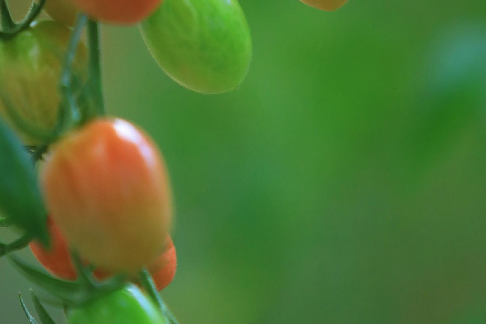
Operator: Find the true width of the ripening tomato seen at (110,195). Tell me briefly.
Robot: 3 centimetres wide.
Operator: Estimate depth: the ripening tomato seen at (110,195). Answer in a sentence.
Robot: That's 30 centimetres.
